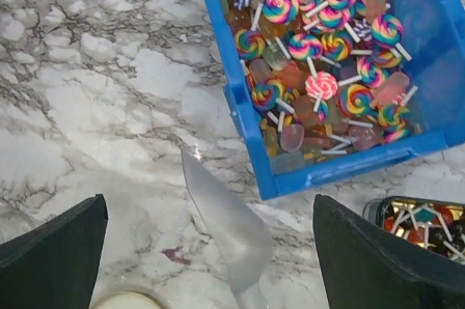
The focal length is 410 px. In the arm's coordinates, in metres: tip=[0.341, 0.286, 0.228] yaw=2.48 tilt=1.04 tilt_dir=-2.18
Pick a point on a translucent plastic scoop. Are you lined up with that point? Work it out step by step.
Translucent plastic scoop: at (242, 235)
Going straight down, the gripper lands at: (242, 216)
Gap right in the picture ~ -0.001 m
Gap up in the picture ~ -0.016 m
Picture right, in the arm's axes = (cos(yaw), sin(yaw)) = (cos(2.48), sin(2.48)) = (-0.789, 0.614)
Picture up, in the arm's axes = (-sin(yaw), cos(yaw)) = (-0.614, -0.789)
Move = gap right * picture right + gap up * picture up = -0.001 * (-0.789, 0.614) + (-0.016) * (-0.614, -0.789) = (0.011, 0.012) m
New position = tip + move = (0.341, 0.286) + (0.011, 0.012) = (0.352, 0.298) m
Length of the move = sqrt(0.011**2 + 0.012**2) = 0.016 m
Lined up (within 0.02 m)? 0.016 < 0.02, so yes
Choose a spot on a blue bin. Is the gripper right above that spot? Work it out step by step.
Blue bin: at (446, 69)
Going straight down, the gripper lands at: (242, 216)
Gap right in the picture ~ 0.142 m
Gap up in the picture ~ 0.093 m
Picture right, in the arm's axes = (cos(yaw), sin(yaw)) = (cos(2.48), sin(2.48)) = (-0.789, 0.614)
Picture up, in the arm's axes = (-sin(yaw), cos(yaw)) = (-0.614, -0.789)
Move = gap right * picture right + gap up * picture up = 0.142 * (-0.789, 0.614) + 0.093 * (-0.614, -0.789) = (-0.169, 0.014) m
New position = tip + move = (0.341, 0.286) + (-0.169, 0.014) = (0.172, 0.300) m
Length of the move = sqrt((-0.169)**2 + 0.014**2) = 0.170 m
Lined up (within 0.02 m)? 0.170 >= 0.02, so no
